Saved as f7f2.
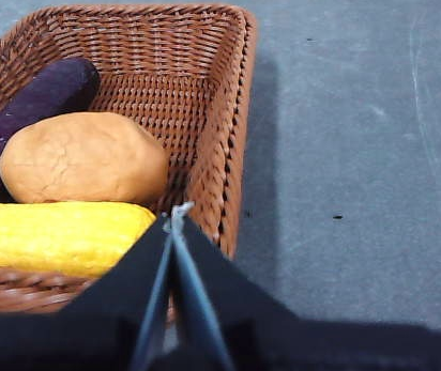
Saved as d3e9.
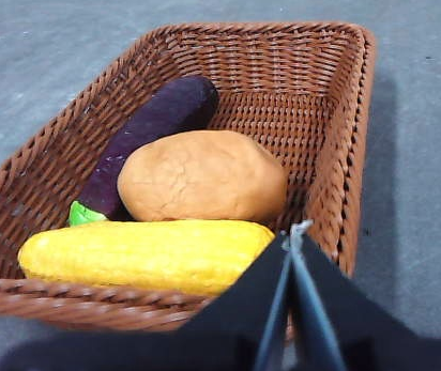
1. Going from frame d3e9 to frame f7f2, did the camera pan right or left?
right
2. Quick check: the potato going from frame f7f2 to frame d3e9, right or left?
right
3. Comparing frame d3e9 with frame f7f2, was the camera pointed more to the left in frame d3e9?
yes
